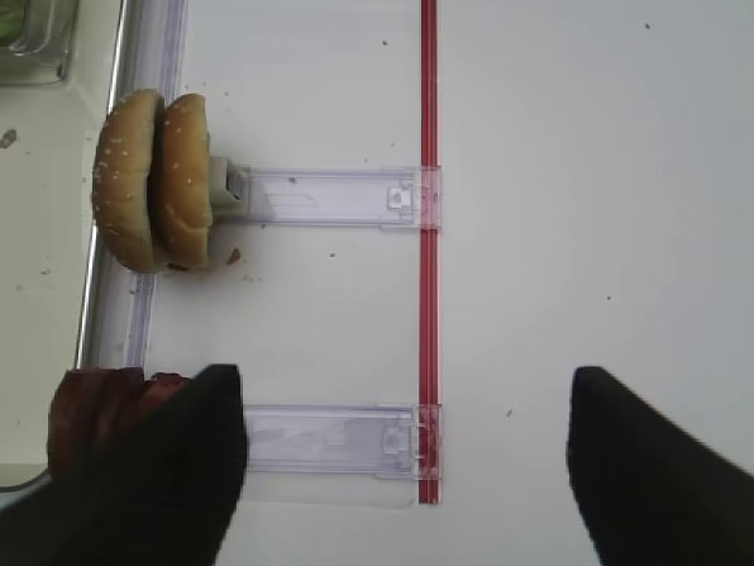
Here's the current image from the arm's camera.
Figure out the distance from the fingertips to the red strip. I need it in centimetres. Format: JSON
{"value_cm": 24.1}
